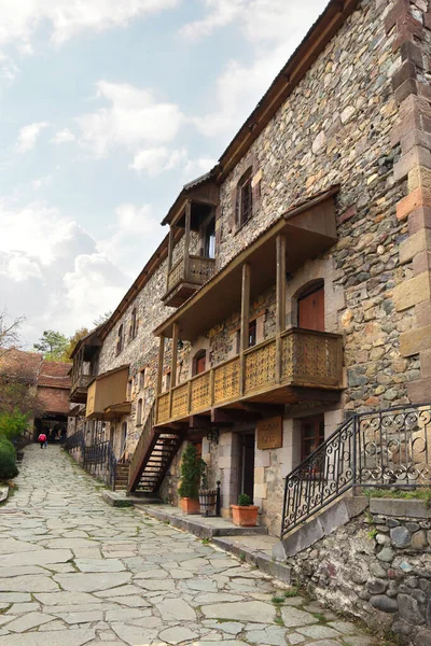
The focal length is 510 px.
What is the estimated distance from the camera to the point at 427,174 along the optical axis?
7.10 metres

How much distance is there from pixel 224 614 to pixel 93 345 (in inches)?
1060

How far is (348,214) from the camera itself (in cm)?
841

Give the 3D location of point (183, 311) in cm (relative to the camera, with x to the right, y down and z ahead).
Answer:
(-76, -27, 1221)

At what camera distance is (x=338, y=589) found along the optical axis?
536 cm

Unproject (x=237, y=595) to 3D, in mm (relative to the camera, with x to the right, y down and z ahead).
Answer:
(255, 3148, 5855)

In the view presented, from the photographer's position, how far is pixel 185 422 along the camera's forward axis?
12.7 m

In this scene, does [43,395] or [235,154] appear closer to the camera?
[235,154]

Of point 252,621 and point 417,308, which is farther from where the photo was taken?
point 417,308

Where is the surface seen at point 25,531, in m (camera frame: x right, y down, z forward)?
(-3.49, 3.83, 9.33)

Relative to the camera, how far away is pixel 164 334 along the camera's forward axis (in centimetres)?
1405

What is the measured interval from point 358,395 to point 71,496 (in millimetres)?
10377

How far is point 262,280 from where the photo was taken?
1051cm

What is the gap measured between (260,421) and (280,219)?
413 centimetres

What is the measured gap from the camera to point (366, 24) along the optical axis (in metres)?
8.77

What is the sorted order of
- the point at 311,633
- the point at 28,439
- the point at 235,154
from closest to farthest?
the point at 311,633 < the point at 235,154 < the point at 28,439

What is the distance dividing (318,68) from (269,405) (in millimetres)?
6731

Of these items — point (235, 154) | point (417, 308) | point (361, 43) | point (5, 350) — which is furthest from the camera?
point (5, 350)

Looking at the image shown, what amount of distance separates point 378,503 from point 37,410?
3075cm

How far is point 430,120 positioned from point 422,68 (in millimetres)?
923

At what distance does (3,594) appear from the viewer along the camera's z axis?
5582mm

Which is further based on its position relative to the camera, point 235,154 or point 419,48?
point 235,154

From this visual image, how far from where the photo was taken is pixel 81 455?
85.1 feet
